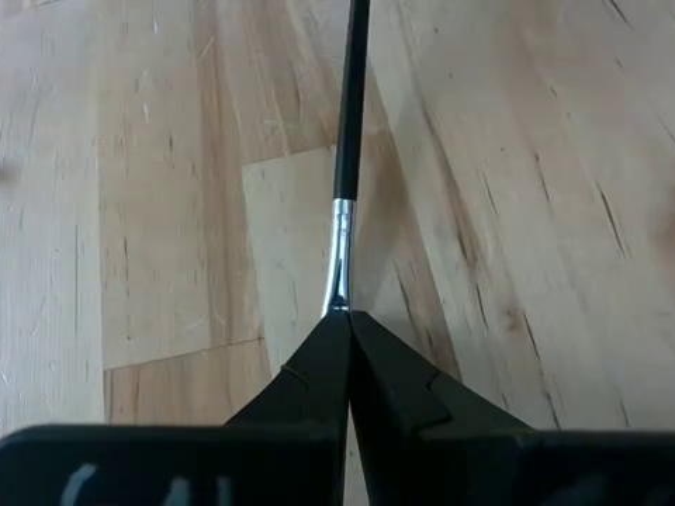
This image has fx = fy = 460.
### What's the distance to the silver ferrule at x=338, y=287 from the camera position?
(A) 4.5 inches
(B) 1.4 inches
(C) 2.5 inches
A

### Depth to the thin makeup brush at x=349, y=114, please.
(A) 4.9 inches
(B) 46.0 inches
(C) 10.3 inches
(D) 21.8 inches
A

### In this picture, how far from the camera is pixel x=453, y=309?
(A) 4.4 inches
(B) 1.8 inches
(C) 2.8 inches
A

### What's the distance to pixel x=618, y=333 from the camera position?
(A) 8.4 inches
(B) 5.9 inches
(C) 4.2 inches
C

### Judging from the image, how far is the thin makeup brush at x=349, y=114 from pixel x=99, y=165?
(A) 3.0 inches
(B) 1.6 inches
A

